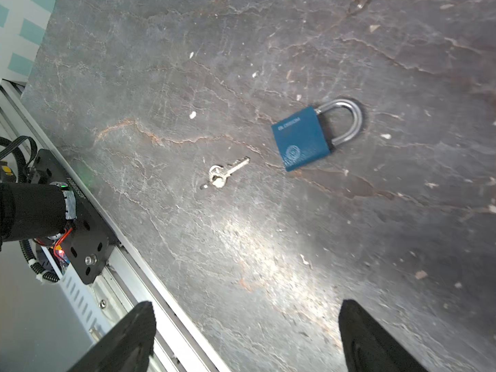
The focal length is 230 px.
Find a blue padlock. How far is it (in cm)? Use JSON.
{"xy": [300, 138], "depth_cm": 17.2}
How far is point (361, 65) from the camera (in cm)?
17.0
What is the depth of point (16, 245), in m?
0.364
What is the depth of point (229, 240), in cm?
20.9
